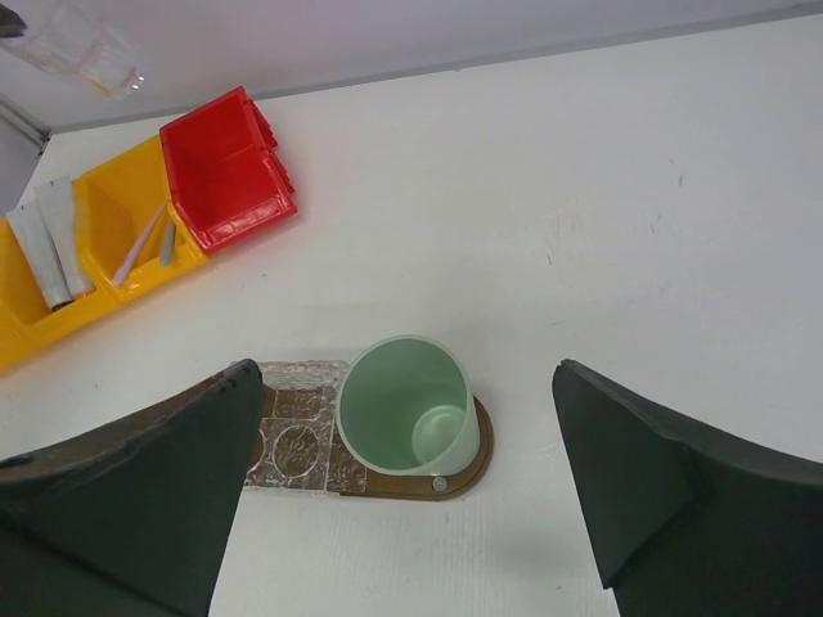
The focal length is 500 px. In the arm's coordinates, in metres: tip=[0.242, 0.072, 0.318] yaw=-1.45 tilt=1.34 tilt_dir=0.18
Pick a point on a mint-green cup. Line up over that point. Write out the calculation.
Mint-green cup: at (406, 418)
Where the gripper would land: (508, 486)
Gap right in the picture ≈ -0.074 m
Gap up in the picture ≈ 0.049 m
Picture right, in the arm's axes = (cos(yaw), sin(yaw)) = (cos(-1.45), sin(-1.45)) = (0.121, -0.993)
Picture up, in the arm's axes = (-sin(yaw), cos(yaw)) = (0.993, 0.121)
Move = gap right * picture right + gap up * picture up = -0.074 * (0.121, -0.993) + 0.049 * (0.993, 0.121) = (0.040, 0.079) m
Goal = tip + move = (0.242, 0.072) + (0.040, 0.079) = (0.282, 0.151) m
Length of the move = sqrt(0.040^2 + 0.079^2) = 0.089 m
Already lined up (within 0.02 m)? 0.089 >= 0.02, so no
